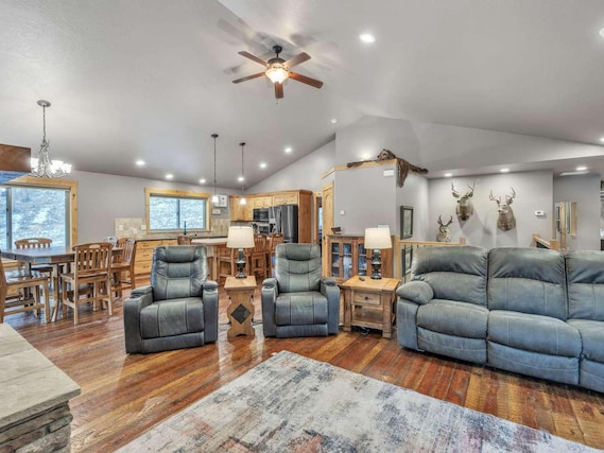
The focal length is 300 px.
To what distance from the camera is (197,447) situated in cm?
178

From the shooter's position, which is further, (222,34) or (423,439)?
(222,34)

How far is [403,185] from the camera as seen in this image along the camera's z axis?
5.72 m

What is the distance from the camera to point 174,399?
2268mm

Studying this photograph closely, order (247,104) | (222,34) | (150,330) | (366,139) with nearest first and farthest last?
1. (150,330)
2. (222,34)
3. (247,104)
4. (366,139)

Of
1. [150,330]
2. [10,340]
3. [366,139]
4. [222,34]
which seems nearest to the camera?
[10,340]

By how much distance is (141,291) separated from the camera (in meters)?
3.21

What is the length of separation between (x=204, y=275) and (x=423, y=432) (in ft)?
8.86

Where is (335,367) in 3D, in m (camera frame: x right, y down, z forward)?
(0.31, 1.27, 2.68)

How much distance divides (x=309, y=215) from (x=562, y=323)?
6185 millimetres

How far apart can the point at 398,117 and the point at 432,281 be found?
12.0 ft

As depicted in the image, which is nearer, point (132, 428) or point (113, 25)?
point (132, 428)

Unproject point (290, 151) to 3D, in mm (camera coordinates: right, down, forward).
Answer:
(-285, -1917, 7577)

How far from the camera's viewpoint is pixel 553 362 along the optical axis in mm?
2340

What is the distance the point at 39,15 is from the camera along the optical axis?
9.77 ft

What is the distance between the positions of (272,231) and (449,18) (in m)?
6.47

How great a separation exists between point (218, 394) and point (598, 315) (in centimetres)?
328

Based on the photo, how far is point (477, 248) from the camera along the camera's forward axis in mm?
3259

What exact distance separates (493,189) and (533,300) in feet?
13.6

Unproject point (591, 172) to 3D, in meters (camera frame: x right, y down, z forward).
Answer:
(5.93, -1.11, 5.92)

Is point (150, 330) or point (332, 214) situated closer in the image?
point (150, 330)

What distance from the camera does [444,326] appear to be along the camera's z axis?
2772mm

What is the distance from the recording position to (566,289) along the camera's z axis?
2.72 meters
